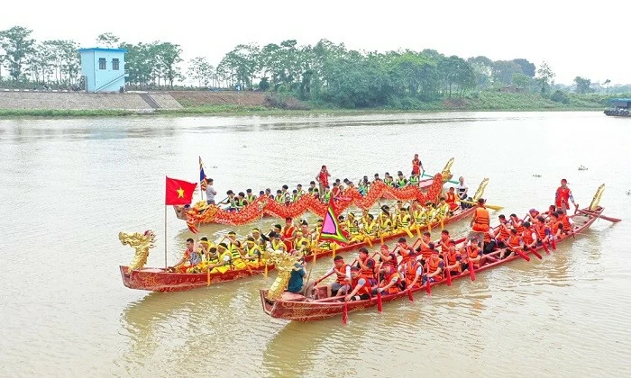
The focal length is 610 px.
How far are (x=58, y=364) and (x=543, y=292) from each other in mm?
8872

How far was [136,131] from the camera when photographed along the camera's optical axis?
4509cm

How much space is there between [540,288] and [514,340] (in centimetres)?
278

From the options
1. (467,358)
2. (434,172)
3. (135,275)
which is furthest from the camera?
(434,172)

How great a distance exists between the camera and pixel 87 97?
198ft

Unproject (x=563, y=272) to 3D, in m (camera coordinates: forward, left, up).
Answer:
(13.35, -5.41, -1.82)

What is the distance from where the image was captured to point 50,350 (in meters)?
9.54

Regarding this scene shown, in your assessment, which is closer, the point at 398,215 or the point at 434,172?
the point at 398,215

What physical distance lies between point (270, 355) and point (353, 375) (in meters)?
1.37

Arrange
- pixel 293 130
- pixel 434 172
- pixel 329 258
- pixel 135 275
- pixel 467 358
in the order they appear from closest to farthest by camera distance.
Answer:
pixel 467 358 < pixel 135 275 < pixel 329 258 < pixel 434 172 < pixel 293 130

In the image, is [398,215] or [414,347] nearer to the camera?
[414,347]

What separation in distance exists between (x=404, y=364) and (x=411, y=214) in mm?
7399

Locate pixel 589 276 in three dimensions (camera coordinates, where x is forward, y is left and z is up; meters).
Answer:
(13.07, -5.84, -1.87)

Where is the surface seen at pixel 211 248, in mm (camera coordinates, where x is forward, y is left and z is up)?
(12227, 2077, -1196)

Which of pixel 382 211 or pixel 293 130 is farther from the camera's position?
pixel 293 130

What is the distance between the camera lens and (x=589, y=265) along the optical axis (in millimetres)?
13883

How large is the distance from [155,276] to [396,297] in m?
4.44

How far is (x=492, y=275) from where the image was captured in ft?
42.7

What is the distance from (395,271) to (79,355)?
555cm

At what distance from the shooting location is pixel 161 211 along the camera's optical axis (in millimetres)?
18938

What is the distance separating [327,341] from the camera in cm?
987

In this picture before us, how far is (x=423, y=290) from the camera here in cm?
1186

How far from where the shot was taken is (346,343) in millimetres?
9797
